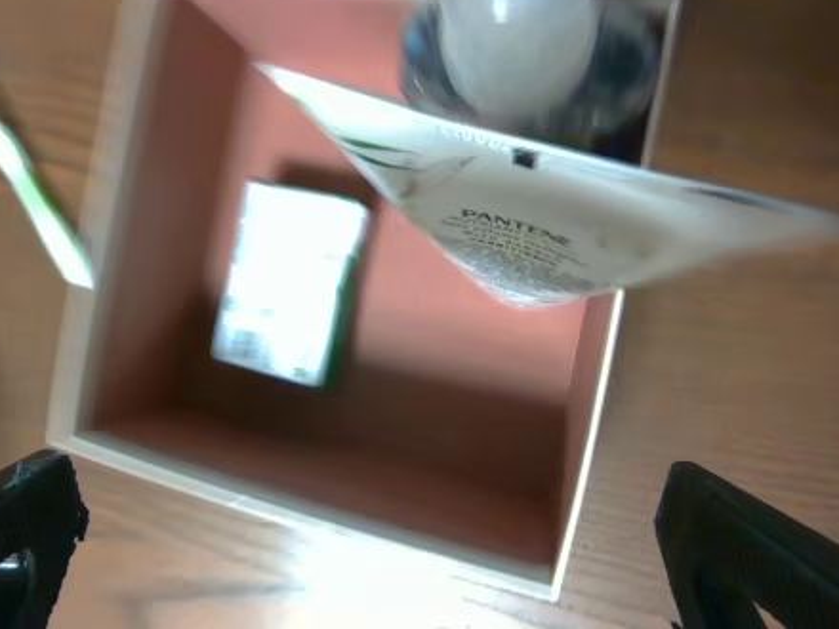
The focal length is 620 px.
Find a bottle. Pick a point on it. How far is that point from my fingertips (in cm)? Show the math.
Where the fingertips would meet: at (359, 510), depth ≈ 9.5 cm
Bottle: at (529, 50), depth ≈ 14.4 cm
Forward = object depth - fingertip depth = 14.4 - 9.5 = 4.9 cm
Right of the fingertips ≈ 4.0 cm
Down from the fingertips ≈ -8.9 cm
Total distance = √(forward² + right² + down²) = √(4.9² + 4.0² + (-8.9)²) = 10.9 cm
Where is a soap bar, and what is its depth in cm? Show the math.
Position in the image: (286, 298)
Edges: (271, 373), (311, 191)
Size in pixels = √((311 - 271)² + (373 - 191)²) = 186 px
True size ≈ 8.6 cm
Distance = focal length × true size / size in pixels = 620 × 8.6 / 186 = 28.7 cm
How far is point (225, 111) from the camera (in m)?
0.307
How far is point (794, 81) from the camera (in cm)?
25.7
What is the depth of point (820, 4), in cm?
25.5
